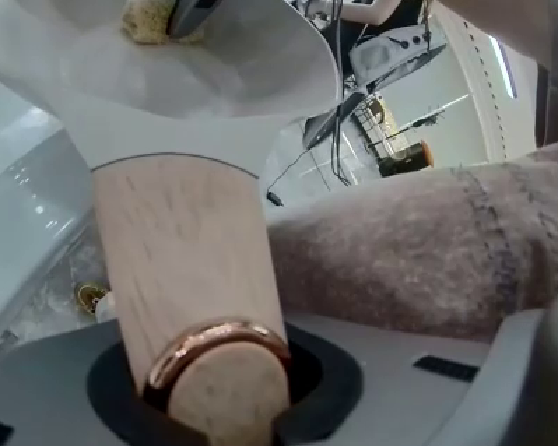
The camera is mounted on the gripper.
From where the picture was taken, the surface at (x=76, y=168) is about 10.0 centimeters away.
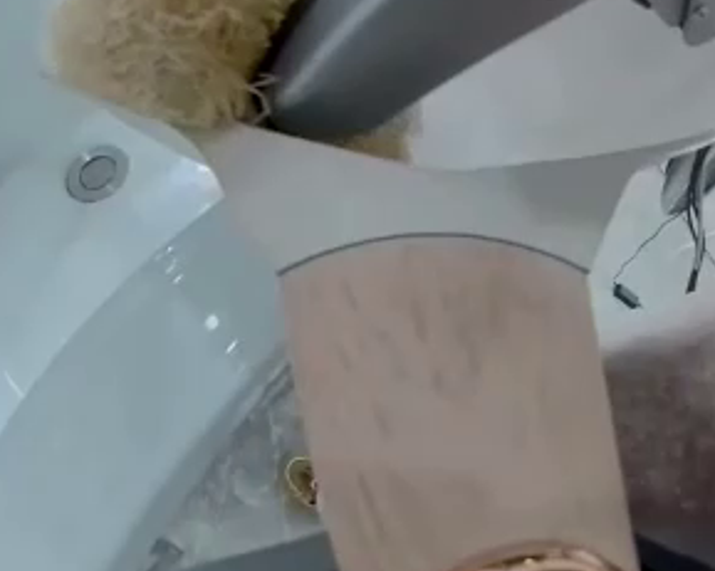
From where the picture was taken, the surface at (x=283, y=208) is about 7.5 centimeters away.
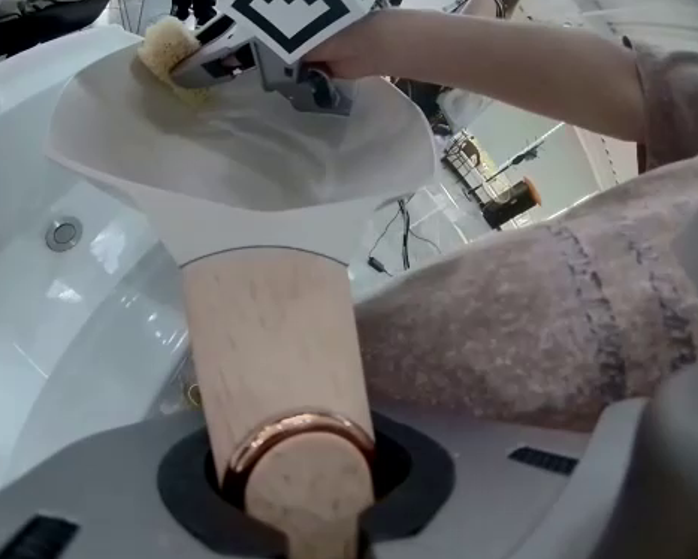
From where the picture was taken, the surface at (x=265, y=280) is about 6.5 centimeters away.
